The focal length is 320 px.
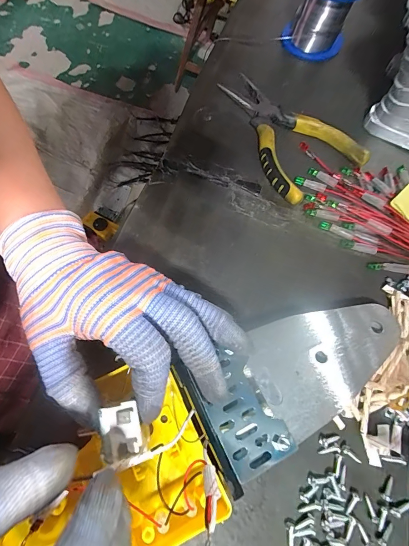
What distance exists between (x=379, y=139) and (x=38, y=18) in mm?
1897

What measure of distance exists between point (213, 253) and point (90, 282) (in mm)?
116

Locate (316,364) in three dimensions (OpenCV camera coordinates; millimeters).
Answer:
(74, 61, 234)

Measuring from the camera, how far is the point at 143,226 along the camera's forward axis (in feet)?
0.878

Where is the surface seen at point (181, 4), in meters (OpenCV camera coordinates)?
(-0.116, -1.331, 1.471)

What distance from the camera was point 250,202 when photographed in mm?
283

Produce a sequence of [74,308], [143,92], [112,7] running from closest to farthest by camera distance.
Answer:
[74,308], [143,92], [112,7]

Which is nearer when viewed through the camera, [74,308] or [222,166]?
[74,308]

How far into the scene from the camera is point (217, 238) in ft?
0.888

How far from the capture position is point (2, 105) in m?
0.231

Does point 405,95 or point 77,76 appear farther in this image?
point 77,76

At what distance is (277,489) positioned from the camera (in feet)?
0.736

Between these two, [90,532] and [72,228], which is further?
[72,228]

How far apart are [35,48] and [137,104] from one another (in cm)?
64.5

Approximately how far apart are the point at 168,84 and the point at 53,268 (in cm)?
144.0

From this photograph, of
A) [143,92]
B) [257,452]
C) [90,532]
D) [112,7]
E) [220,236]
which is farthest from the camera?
[112,7]

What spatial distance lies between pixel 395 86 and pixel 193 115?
17.7 centimetres

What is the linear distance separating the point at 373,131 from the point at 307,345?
231 millimetres

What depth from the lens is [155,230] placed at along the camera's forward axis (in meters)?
0.267

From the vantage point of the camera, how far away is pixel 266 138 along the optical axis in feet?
0.959

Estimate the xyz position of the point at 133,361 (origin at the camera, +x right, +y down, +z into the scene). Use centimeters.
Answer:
(-3.8, 4.6, 16.7)

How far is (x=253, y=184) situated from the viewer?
294 mm

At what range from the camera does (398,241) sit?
28.2cm
